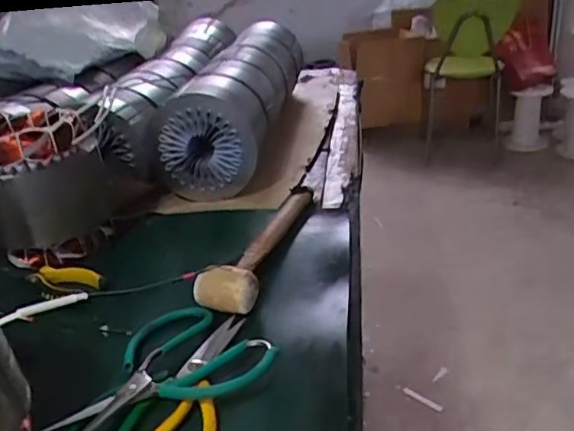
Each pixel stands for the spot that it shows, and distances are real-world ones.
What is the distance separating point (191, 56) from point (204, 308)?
29.66 inches

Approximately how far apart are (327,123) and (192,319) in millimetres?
608

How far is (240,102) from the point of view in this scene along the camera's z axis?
0.751m

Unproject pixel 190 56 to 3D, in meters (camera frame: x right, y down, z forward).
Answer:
(-0.202, -0.333, 1.154)

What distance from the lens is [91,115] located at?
2.415 ft

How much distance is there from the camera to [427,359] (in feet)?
5.117

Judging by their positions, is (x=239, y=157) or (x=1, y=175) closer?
(x=1, y=175)

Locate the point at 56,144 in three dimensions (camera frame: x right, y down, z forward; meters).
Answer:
(-0.263, -0.081, 0.629)

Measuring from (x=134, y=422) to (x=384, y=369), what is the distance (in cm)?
123.6

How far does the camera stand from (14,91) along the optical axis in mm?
890

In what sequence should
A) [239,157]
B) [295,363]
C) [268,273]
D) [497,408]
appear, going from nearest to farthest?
[295,363], [268,273], [239,157], [497,408]

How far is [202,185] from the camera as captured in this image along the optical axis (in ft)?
2.613

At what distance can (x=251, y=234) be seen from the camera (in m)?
0.786

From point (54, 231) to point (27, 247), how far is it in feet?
0.124

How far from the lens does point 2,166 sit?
2.015 feet

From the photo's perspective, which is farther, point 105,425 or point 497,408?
point 497,408

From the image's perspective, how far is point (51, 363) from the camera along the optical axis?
0.508 metres

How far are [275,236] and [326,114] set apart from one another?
1.763ft

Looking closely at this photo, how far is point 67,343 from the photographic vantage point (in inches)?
20.43

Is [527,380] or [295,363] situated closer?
[295,363]

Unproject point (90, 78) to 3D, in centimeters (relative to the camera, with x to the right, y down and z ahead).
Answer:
(-36.0, -25.1, 100.9)

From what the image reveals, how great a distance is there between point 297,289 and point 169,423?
0.683ft

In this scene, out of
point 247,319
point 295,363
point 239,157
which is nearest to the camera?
point 295,363
